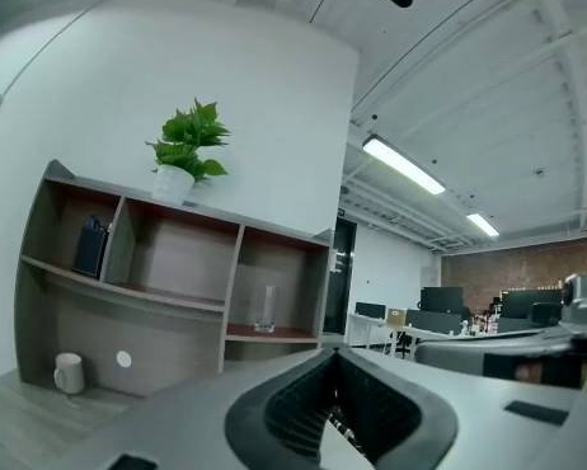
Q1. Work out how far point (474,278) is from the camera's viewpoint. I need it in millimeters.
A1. About 3306 millimeters.

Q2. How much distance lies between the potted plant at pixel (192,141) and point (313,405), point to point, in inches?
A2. About 21.7 inches.

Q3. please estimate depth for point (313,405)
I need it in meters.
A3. About 0.075 meters.

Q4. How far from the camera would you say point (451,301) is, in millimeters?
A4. About 1669 millimeters.

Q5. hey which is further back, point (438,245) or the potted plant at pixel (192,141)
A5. Point (438,245).

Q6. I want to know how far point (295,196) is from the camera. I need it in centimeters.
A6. About 68.1 centimeters.

